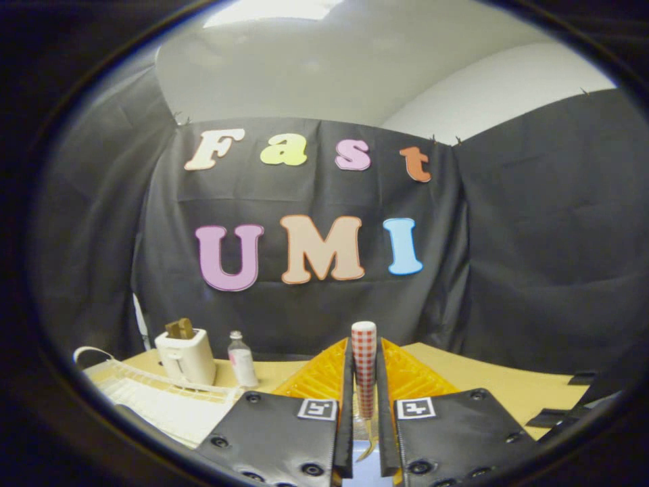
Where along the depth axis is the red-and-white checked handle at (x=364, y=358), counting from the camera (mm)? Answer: 112 mm
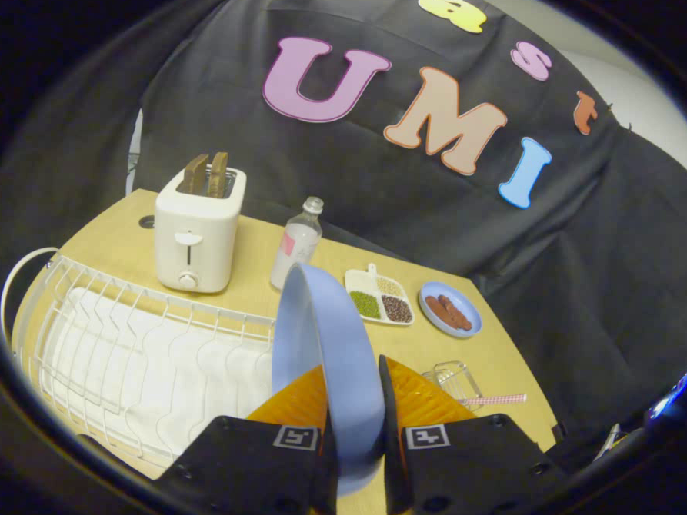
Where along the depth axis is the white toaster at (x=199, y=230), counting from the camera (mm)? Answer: 290 mm
